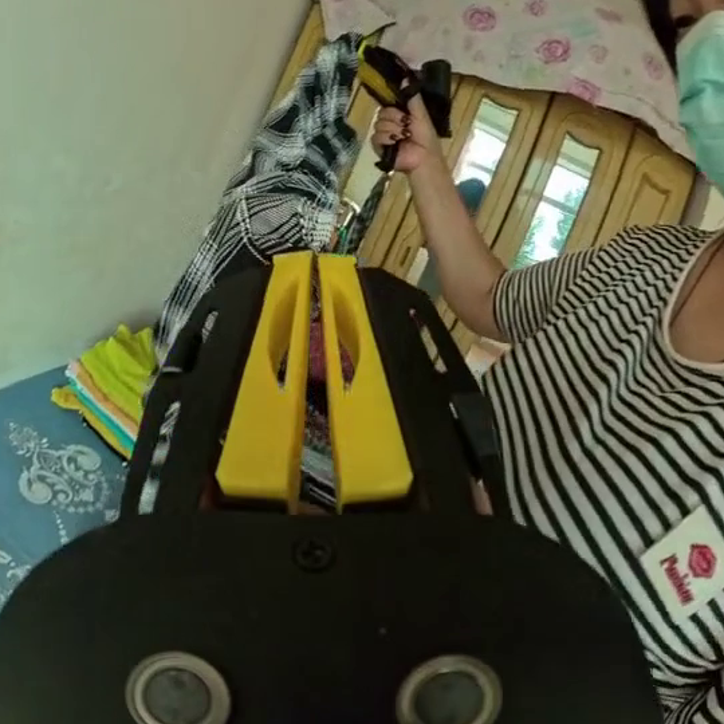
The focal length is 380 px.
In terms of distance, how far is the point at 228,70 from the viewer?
3.684ft

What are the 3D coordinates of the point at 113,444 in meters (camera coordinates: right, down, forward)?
(-0.814, 0.319, 1.099)

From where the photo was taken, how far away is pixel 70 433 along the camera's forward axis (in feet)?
3.478

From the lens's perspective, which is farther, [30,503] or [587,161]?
[587,161]

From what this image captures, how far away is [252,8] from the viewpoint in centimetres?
98.2

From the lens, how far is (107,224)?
42.48 inches

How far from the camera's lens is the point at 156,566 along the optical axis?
0.164 feet

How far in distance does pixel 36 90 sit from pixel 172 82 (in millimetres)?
515

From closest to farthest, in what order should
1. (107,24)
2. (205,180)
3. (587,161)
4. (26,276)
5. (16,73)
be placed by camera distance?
(16,73) < (107,24) < (26,276) < (587,161) < (205,180)

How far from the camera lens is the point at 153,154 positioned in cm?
107.3

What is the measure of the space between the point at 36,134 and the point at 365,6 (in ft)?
4.789

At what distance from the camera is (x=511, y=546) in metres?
0.058

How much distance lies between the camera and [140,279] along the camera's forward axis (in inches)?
56.79

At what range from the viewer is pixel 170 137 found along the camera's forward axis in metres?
1.094

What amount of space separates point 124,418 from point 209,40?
4.456 ft

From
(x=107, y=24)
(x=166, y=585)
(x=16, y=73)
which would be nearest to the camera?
(x=166, y=585)

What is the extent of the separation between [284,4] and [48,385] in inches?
74.05

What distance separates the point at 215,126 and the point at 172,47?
45.7 cm

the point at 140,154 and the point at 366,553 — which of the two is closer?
the point at 366,553

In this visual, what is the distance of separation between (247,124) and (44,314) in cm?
123.3

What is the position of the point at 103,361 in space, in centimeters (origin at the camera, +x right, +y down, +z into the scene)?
(-84.1, 3.7, 106.7)

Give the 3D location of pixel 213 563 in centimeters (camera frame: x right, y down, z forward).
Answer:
(-2.1, 3.2, 5.2)

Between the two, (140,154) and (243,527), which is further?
(140,154)
